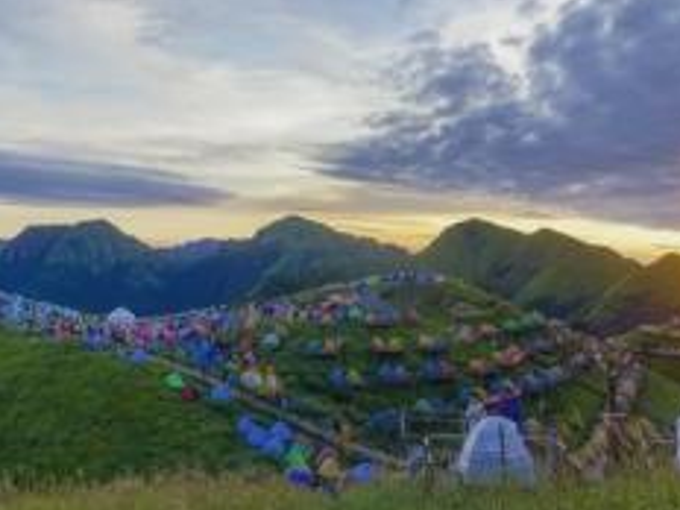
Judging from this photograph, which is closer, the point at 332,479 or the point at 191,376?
the point at 332,479

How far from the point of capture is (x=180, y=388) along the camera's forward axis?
191 feet

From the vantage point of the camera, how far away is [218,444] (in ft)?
167

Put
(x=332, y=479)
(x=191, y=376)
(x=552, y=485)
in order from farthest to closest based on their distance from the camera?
(x=191, y=376) > (x=332, y=479) > (x=552, y=485)

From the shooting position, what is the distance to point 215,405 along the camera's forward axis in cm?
5678

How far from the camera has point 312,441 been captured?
52891mm

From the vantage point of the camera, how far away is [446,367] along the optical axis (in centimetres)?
7614

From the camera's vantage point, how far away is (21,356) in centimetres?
6405

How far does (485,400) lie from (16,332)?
3750 centimetres

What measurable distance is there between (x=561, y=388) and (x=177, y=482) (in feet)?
236

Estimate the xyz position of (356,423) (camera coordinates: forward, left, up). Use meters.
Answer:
(61.43, -1.05, -11.71)

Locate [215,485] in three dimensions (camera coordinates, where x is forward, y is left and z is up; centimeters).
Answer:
(1032, 146, -269)

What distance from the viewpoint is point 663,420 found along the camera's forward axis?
231 ft

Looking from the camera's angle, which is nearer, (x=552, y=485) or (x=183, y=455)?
(x=552, y=485)

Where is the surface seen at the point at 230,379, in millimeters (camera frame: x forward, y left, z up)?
(62853, 7885, -8950)

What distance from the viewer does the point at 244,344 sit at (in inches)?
2988

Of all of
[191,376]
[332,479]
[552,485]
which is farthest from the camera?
[191,376]

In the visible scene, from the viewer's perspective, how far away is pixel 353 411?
210 ft

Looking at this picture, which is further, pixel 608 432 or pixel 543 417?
pixel 543 417

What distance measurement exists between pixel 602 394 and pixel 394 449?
31.6m

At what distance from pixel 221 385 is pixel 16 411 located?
13472 millimetres

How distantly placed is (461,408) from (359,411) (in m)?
8.54

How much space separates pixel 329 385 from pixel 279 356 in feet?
23.3
